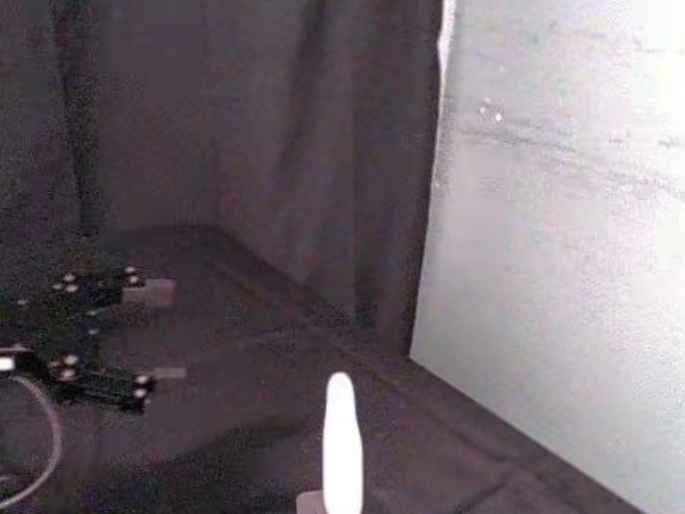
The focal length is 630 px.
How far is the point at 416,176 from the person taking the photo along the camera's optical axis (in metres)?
0.901

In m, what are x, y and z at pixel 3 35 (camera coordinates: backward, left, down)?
(-0.682, 0.381, -0.250)

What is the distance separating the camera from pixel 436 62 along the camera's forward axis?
862mm

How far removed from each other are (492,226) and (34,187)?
0.606 metres

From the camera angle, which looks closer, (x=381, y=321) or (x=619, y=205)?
(x=619, y=205)

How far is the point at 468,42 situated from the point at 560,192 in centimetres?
24.0

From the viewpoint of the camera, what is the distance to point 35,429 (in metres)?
0.461

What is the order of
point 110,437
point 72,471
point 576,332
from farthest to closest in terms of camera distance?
1. point 576,332
2. point 110,437
3. point 72,471

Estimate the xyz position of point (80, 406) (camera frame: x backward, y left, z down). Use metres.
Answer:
(-0.490, 0.213, 0.122)

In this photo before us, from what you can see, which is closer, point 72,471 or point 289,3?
point 72,471

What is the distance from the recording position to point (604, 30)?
706mm

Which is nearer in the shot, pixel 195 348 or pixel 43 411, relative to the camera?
pixel 43 411

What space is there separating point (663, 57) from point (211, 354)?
0.547 m

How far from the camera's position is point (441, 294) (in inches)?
38.31

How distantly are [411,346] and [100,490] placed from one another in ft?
2.279

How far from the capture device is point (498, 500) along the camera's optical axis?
435 millimetres

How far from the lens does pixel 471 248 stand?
909 mm

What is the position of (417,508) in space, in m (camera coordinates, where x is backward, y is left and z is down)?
(-0.423, -0.051, 0.171)

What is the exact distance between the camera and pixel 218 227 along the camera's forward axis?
0.898m

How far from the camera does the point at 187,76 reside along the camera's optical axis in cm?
80.8

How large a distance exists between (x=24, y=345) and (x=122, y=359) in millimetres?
217

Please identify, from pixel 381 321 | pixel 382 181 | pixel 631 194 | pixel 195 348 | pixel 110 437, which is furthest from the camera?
pixel 381 321

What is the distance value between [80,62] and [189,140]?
6.69 inches
